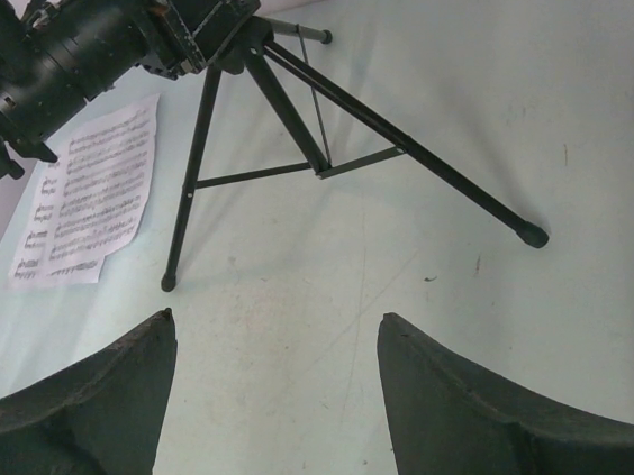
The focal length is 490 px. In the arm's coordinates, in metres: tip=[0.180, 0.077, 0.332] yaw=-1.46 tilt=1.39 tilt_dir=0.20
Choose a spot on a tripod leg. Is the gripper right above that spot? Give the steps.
Tripod leg: pixel (530, 233)
Where the gripper would land: (446, 441)
Error right in the image: about 0.101 m
Error up in the image: about 0.170 m
Image right, in the arm's axes = (cos(yaw), sin(yaw)) = (cos(-1.46), sin(-1.46)) = (0.111, -0.994)
Image up, in the arm's axes = (-sin(yaw), cos(yaw)) = (0.994, 0.111)
Move = error right * image right + error up * image up = 0.101 * (0.111, -0.994) + 0.170 * (0.994, 0.111) = (0.180, -0.082) m
Goal = tip + move = (0.180, 0.077) + (0.180, -0.082) = (0.360, -0.005) m
Length of the move = sqrt(0.180^2 + (-0.082)^2) = 0.198 m
Lined up (within 0.02 m)? 0.198 >= 0.02, so no
